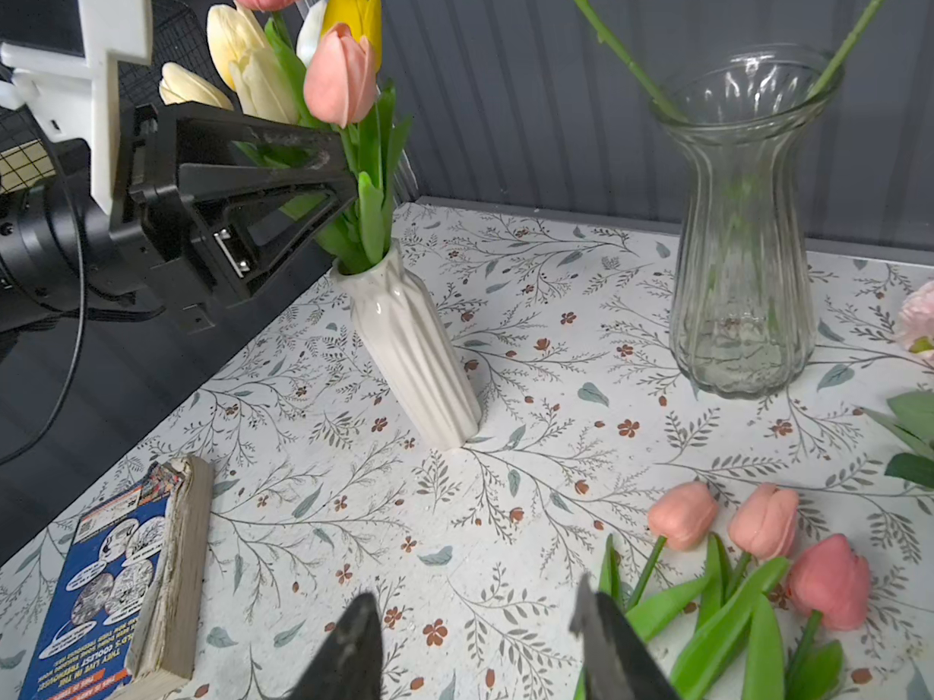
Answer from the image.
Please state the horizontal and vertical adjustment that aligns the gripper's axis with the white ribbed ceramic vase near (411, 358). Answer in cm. left 6.0 cm / down 10.1 cm
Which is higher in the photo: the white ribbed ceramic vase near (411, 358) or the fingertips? the white ribbed ceramic vase near (411, 358)
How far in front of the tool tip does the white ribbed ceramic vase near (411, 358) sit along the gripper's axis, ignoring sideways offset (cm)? 27.1 cm
